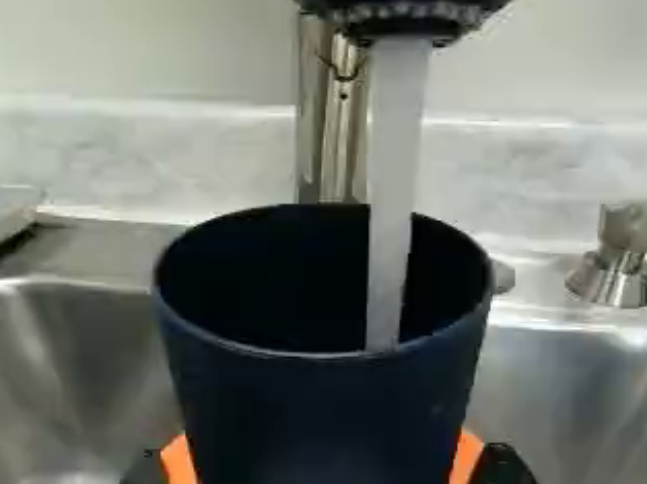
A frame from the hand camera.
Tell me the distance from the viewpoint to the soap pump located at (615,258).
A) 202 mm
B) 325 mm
B
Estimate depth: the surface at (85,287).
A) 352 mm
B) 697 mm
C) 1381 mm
A
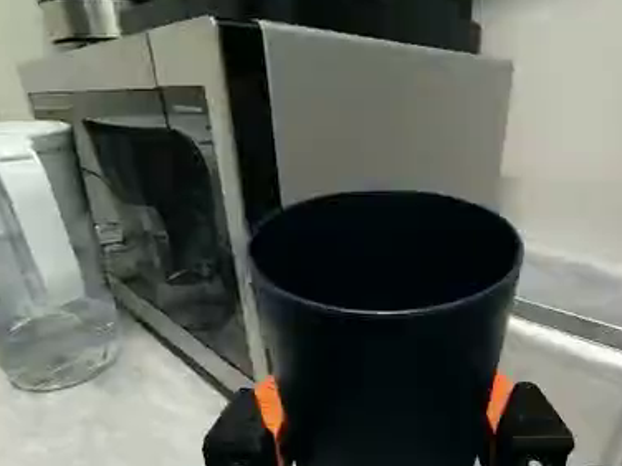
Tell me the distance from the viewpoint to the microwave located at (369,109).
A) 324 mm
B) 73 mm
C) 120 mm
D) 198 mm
A
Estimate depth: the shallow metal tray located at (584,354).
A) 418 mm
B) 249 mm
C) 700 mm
A
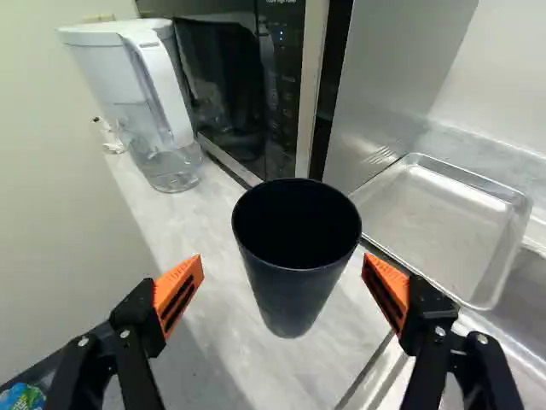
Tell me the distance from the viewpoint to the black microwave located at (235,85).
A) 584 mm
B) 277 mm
B
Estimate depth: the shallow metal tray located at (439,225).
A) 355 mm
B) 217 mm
A
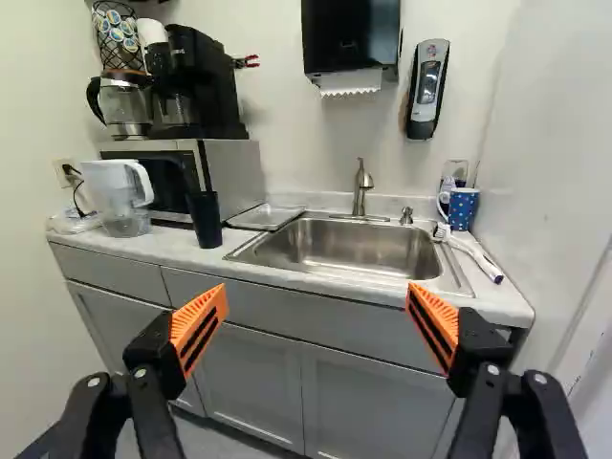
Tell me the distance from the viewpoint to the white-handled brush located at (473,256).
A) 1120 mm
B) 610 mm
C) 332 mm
B
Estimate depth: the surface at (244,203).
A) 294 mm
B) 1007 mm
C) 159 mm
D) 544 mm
B
